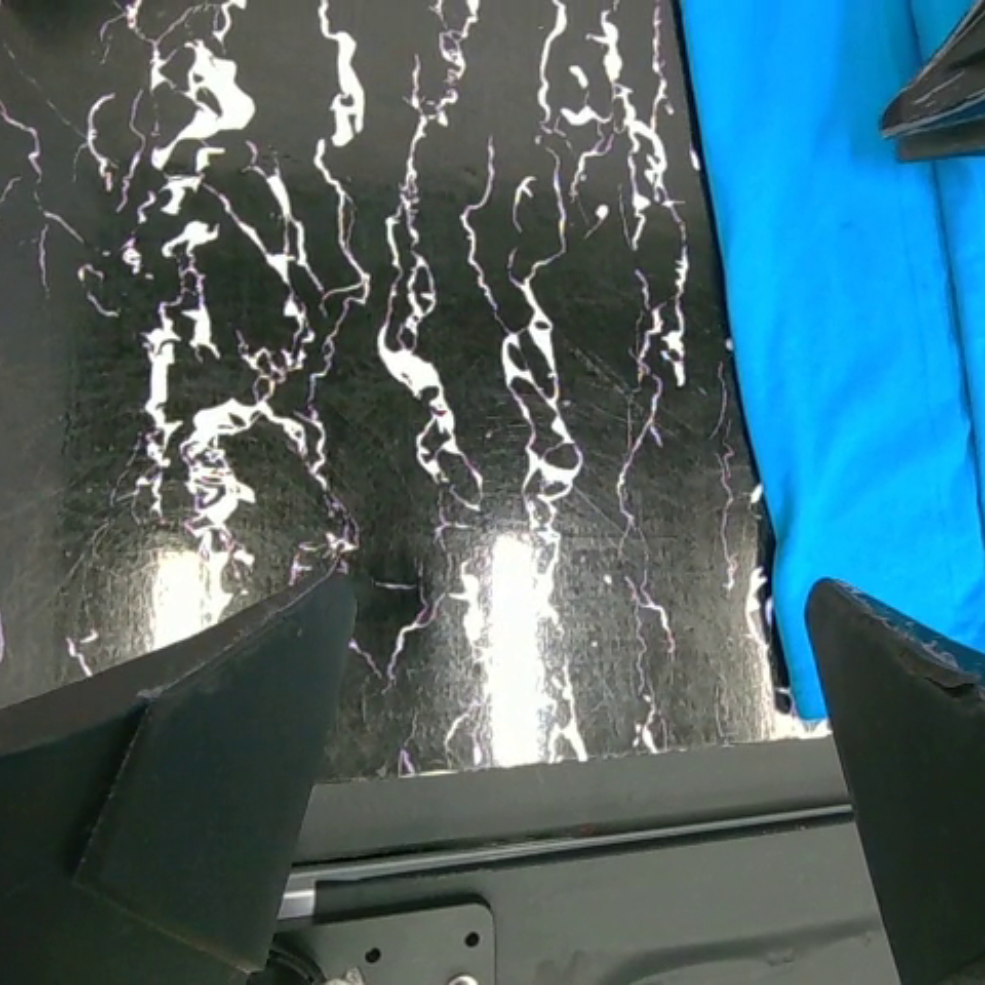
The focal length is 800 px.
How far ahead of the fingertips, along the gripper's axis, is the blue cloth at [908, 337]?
0.259 m
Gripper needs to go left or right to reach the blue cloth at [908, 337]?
Right
